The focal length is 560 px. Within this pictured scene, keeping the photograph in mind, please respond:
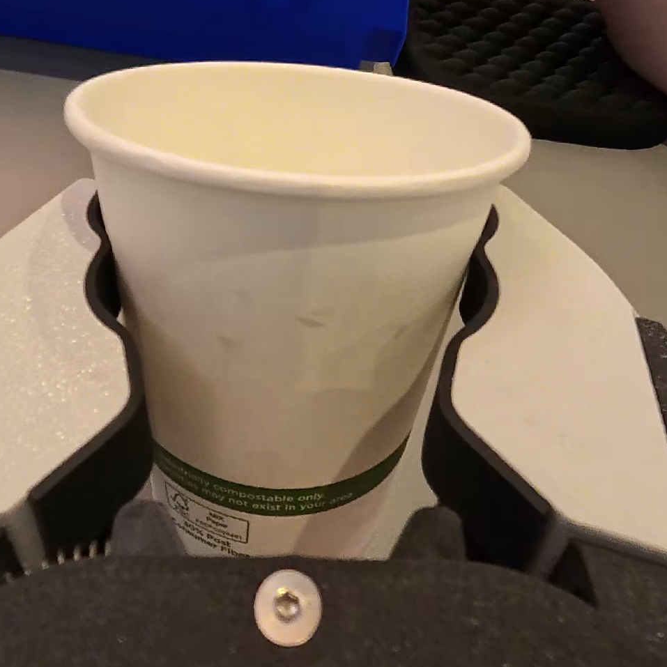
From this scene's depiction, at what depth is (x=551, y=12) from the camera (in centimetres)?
34.9

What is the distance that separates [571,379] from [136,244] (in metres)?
0.066

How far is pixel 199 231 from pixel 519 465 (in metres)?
0.050

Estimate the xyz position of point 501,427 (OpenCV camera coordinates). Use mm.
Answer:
(20, 10, 76)

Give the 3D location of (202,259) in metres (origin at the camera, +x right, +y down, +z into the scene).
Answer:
(-0.020, -0.012, 0.081)

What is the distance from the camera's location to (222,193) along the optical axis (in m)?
0.072

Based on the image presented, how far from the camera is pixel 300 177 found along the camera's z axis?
7.0cm

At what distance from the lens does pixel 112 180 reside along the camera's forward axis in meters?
0.080

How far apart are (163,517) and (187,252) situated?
36mm

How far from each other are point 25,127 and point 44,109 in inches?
0.58

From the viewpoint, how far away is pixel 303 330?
89 millimetres

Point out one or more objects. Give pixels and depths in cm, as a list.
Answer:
- white paper cup (299, 305): 8.5 cm

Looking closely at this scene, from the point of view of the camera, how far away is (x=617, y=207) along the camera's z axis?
1.038 feet

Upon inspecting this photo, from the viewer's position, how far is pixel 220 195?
2.85 inches

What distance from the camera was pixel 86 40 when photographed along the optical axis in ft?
0.894
